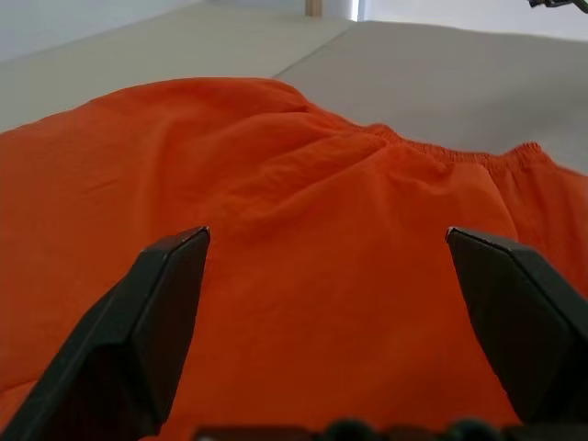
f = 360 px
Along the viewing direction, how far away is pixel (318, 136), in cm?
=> I'd say 29.4 centimetres.
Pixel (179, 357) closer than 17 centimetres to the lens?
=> Yes
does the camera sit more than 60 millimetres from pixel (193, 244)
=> Yes
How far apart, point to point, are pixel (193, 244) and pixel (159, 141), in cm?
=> About 22.2 centimetres apart.
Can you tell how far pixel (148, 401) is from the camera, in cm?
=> About 6.6 centimetres from the camera.
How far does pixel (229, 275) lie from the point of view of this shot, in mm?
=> Close to 193 millimetres.
